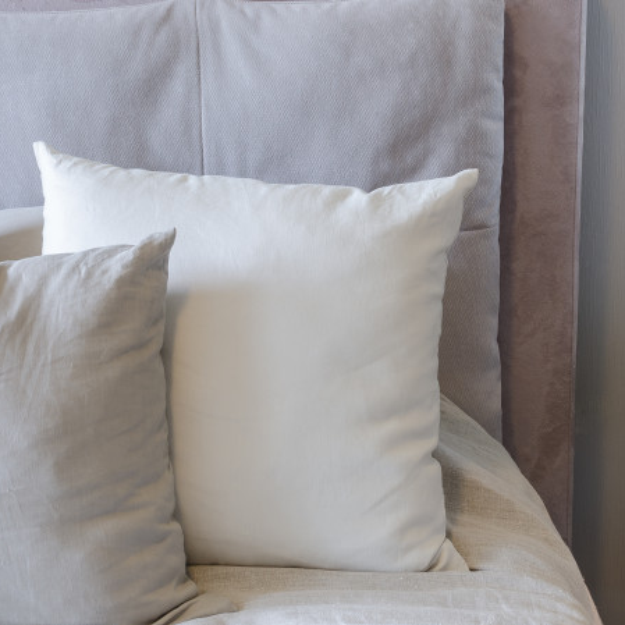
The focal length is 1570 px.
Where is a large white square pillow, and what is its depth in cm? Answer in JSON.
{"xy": [290, 357], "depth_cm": 165.9}
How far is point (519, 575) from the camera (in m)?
1.70
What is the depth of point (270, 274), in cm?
167.3
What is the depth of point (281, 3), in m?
1.99
